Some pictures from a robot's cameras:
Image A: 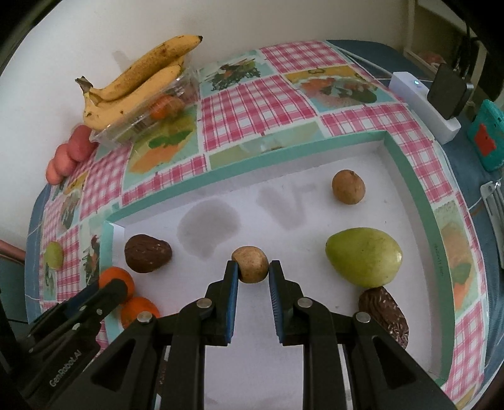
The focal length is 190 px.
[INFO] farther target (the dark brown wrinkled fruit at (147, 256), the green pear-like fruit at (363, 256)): The dark brown wrinkled fruit.
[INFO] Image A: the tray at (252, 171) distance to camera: 15 centimetres.
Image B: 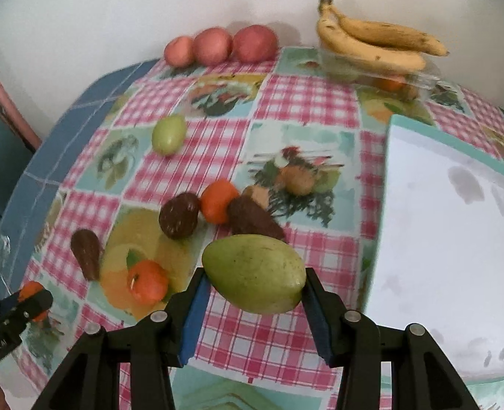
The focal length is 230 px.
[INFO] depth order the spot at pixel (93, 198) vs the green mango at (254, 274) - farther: The spot at pixel (93, 198).
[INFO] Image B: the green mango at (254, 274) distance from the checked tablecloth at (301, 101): 24 centimetres.
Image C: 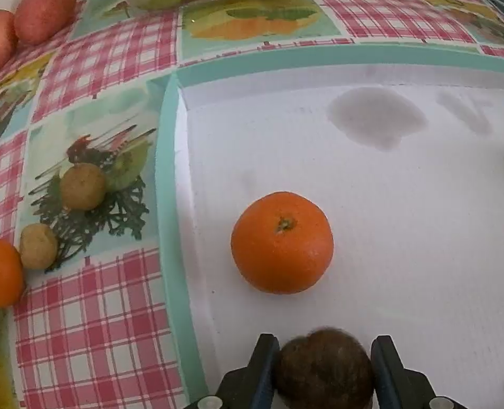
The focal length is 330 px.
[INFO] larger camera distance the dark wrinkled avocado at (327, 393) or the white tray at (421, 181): The white tray.
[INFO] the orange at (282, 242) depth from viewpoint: 11 centimetres.
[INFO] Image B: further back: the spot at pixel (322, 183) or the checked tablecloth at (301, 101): The checked tablecloth at (301, 101).
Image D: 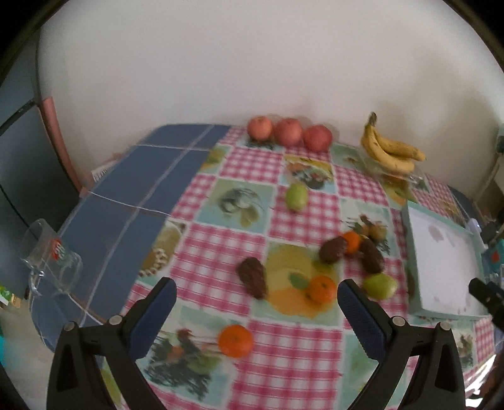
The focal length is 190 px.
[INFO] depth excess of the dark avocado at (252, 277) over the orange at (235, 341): 5 centimetres.
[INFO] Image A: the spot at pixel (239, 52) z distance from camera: 26 centimetres.
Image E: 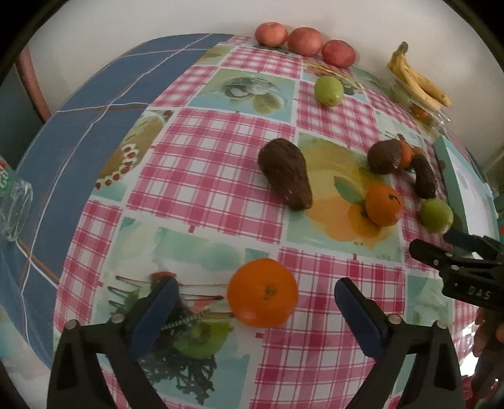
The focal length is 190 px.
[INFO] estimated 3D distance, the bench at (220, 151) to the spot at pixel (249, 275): 11 centimetres.
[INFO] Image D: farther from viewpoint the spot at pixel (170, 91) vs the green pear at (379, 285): The spot at pixel (170, 91).
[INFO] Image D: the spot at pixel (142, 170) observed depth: 40 centimetres.
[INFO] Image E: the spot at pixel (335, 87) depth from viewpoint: 18 centimetres.
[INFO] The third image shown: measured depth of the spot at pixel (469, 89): 19 centimetres.
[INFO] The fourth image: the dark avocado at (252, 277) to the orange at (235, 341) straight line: 8 centimetres.
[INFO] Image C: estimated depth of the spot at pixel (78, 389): 12 centimetres.
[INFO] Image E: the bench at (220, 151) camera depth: 15 centimetres.
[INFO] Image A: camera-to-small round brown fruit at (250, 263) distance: 11 centimetres.
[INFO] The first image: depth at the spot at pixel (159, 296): 15 centimetres.
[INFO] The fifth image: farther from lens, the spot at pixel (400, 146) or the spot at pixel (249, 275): The spot at pixel (400, 146).
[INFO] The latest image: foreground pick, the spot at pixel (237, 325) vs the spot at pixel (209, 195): The spot at pixel (237, 325).
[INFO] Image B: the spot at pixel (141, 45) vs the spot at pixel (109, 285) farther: The spot at pixel (141, 45).
